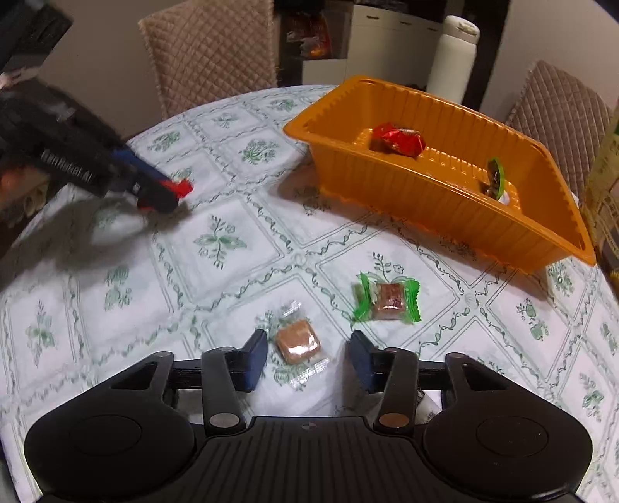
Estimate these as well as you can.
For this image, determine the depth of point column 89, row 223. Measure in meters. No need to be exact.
Its depth is about 0.22 meters.

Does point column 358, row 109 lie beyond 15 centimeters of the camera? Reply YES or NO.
YES

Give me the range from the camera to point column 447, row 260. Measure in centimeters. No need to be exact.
21 centimeters or so.

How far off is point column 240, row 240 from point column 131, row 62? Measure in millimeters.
Roughly 2006 millimeters in a straight line.

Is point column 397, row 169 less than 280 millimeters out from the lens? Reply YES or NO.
YES

